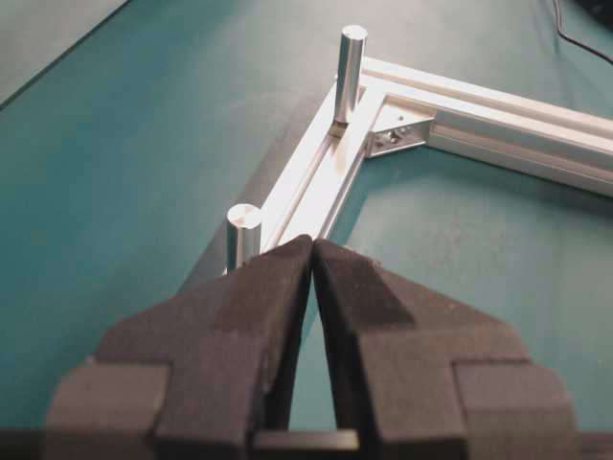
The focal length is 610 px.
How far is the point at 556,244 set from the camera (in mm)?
318

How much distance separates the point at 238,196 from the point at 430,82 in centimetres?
13.4

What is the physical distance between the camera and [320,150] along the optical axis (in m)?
0.318

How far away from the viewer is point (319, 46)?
435mm

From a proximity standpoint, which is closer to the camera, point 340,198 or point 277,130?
point 340,198

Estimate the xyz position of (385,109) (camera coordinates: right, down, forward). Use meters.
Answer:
(0.052, -0.067, 0.350)

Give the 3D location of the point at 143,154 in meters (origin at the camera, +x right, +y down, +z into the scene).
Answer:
(-0.087, -0.041, 0.347)

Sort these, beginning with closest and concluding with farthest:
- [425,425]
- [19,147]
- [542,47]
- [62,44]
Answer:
[425,425]
[19,147]
[62,44]
[542,47]

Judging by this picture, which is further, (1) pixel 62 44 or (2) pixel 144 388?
(1) pixel 62 44

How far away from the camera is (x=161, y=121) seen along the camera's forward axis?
1.208 feet

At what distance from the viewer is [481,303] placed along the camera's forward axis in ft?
0.949

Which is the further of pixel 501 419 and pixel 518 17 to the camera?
pixel 518 17

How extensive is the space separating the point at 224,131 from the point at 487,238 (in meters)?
0.163

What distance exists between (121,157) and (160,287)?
9.7cm

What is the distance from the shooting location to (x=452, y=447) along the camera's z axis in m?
0.063

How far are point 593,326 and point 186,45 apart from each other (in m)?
0.312

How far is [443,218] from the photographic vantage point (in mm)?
327

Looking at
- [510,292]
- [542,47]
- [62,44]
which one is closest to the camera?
[510,292]

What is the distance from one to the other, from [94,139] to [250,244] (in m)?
0.186

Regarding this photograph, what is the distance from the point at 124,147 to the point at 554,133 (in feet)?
0.790

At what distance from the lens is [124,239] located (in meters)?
0.303

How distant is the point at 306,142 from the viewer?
0.316m

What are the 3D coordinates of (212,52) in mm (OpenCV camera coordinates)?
(-58, -121, 422)
